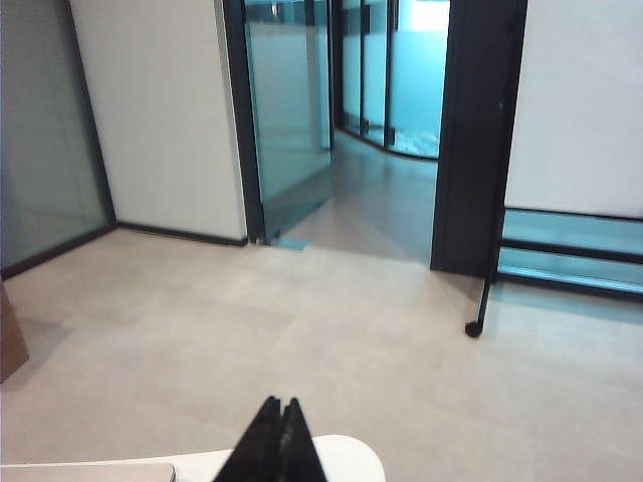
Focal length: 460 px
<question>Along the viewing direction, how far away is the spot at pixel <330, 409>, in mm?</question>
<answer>approx. 1468 mm</answer>
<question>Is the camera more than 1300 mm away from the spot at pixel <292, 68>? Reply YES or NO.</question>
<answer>YES</answer>
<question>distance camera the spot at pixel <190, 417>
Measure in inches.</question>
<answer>approx. 57.1 in</answer>
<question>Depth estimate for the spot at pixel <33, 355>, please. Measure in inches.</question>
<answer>approx. 69.9 in</answer>
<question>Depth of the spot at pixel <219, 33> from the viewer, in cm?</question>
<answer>approx. 224.1 cm</answer>
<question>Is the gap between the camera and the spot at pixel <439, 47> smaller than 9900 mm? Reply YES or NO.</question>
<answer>YES</answer>
